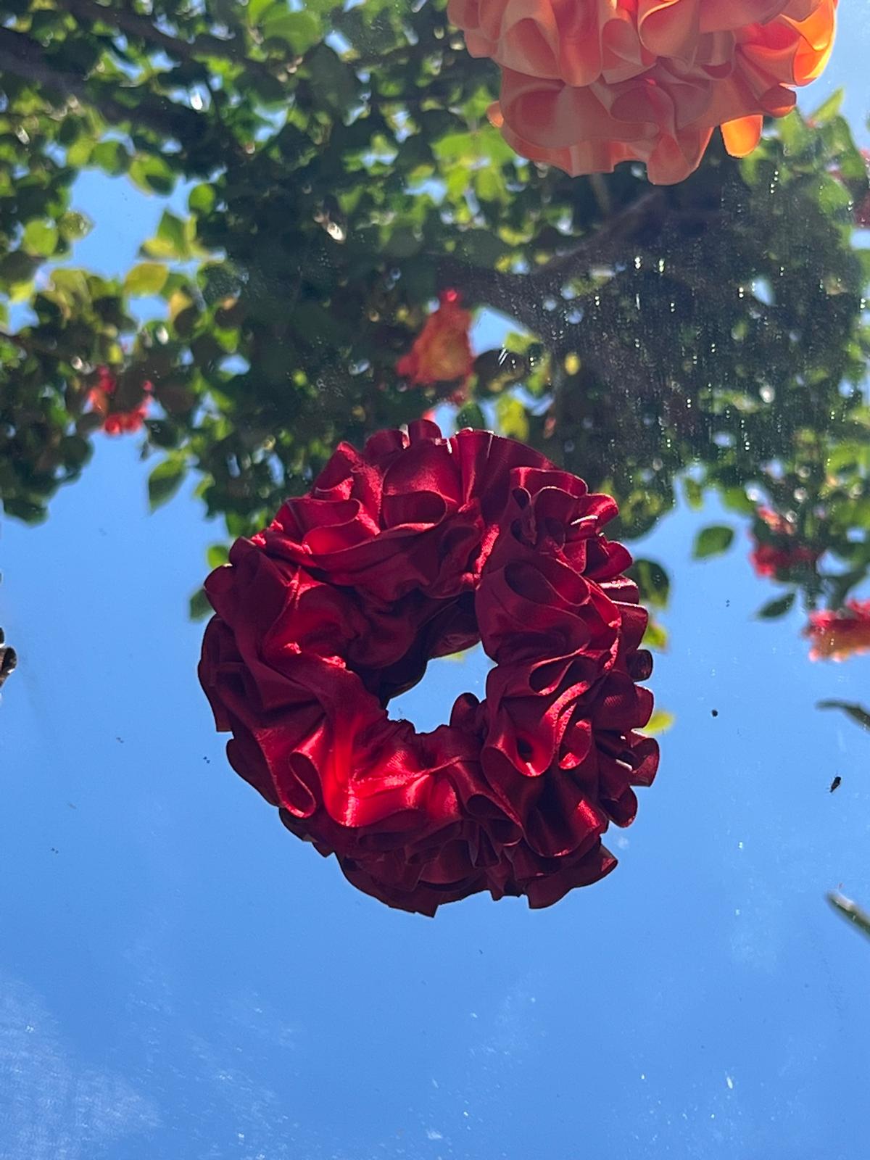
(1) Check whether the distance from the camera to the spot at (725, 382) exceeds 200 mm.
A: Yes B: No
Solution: A
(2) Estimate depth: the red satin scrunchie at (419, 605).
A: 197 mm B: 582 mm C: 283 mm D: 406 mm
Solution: D
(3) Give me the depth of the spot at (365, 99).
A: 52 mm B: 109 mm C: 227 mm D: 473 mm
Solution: D
